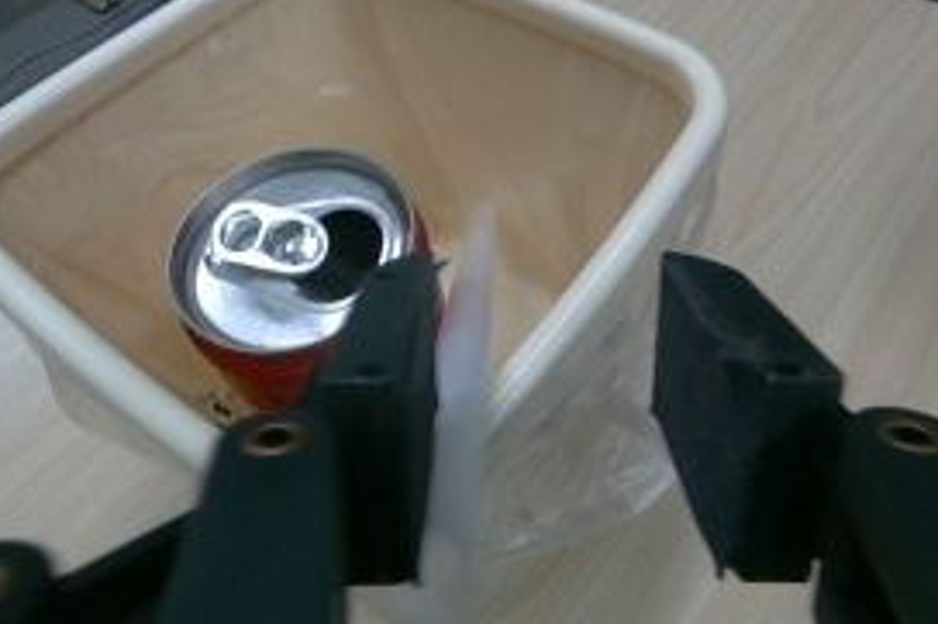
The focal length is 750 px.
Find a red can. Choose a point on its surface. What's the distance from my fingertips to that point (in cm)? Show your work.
Where the fingertips would meet: pixel (561, 308), depth ≈ 11.2 cm
Red can: pixel (301, 222), depth ≈ 16.2 cm
Forward = object depth − fingertip depth = 16.2 − 11.2 = 5.0 cm
Right of the fingertips ≈ -5.2 cm
Down from the fingertips ≈ -1.6 cm
Total distance = √(forward² + right² + down²) = √(5.0² + (-5.2)² + (-1.6)²) = 7.4 cm
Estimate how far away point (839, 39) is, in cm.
41.8
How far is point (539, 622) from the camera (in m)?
0.253
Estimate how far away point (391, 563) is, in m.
0.079
